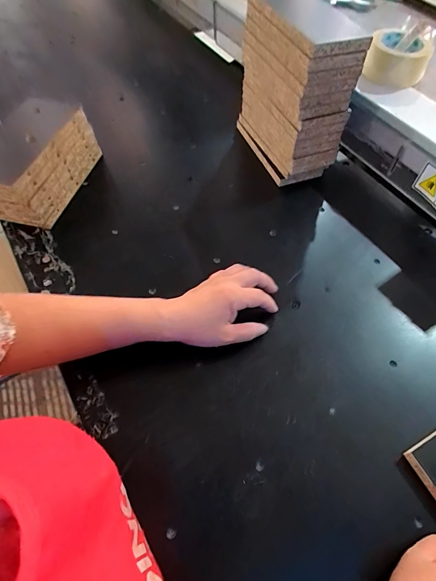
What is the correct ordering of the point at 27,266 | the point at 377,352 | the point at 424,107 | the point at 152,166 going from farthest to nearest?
the point at 152,166 → the point at 424,107 → the point at 27,266 → the point at 377,352

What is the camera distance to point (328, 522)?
30.3 centimetres

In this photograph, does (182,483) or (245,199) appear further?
(245,199)

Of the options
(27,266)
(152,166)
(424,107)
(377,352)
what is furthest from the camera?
(152,166)

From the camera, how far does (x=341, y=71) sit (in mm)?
457

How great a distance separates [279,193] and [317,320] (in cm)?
25.1

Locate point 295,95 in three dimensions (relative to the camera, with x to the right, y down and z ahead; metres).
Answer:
(0.116, -0.286, 0.477)

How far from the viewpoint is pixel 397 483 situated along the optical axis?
319mm

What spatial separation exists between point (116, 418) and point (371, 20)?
105.6cm

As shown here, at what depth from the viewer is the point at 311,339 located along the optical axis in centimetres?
41.6

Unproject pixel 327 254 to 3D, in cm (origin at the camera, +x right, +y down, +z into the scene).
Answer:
(17.5, -5.6, 50.2)

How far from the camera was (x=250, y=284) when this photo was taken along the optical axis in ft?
1.326

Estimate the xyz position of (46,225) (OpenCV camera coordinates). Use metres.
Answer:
(-0.253, -0.096, 0.506)

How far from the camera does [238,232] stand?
0.516m

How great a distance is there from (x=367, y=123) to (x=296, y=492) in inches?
22.79

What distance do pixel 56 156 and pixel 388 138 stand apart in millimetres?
535

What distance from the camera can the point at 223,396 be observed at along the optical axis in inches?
14.83

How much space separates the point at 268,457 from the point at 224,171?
476 mm

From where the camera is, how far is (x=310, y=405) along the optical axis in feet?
1.198

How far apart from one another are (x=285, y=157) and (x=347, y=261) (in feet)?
0.693

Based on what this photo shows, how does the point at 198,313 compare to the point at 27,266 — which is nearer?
the point at 198,313

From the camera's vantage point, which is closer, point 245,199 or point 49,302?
point 49,302

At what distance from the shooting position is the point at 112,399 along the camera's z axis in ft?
1.236
